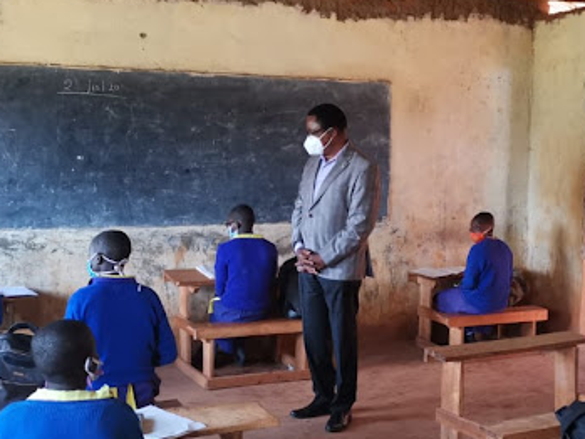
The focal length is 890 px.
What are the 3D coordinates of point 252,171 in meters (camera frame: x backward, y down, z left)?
(-6.85, -0.36, 0.30)

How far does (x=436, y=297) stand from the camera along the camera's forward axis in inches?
261

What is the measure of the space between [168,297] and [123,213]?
0.70 meters

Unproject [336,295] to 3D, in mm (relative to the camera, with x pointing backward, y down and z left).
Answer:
(-4754, 407, -235)

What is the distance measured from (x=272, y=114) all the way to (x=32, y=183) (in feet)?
5.88

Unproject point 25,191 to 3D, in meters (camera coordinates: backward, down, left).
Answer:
(-6.33, -0.18, 1.81)

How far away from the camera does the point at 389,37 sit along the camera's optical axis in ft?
23.5

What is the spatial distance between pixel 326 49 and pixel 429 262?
1934 mm

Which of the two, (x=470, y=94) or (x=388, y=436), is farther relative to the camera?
(x=470, y=94)

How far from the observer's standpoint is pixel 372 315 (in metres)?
7.23

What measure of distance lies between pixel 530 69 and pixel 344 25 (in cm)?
172

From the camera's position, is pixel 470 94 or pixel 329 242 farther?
pixel 470 94

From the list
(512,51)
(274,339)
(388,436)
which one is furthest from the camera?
(512,51)

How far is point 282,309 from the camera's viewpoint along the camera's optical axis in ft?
19.4

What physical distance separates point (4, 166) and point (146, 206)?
3.24 ft

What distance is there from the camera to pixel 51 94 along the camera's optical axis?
6336 millimetres

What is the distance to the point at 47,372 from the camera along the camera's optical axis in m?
2.34

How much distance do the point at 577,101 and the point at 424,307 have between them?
2.05 meters

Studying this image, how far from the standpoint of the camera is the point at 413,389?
5624 mm

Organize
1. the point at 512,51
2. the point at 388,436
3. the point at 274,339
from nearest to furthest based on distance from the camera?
the point at 388,436
the point at 274,339
the point at 512,51

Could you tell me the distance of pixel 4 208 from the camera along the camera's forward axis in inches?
247

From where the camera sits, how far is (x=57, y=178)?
639cm
